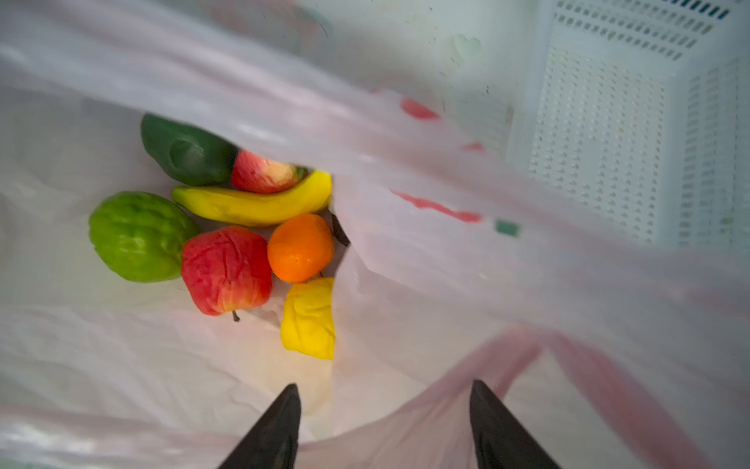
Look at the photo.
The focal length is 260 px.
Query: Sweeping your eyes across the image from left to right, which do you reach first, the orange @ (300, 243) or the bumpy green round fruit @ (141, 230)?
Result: the bumpy green round fruit
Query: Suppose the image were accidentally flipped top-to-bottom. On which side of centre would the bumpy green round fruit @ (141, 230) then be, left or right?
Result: left
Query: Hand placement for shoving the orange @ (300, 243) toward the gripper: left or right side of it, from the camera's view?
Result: left
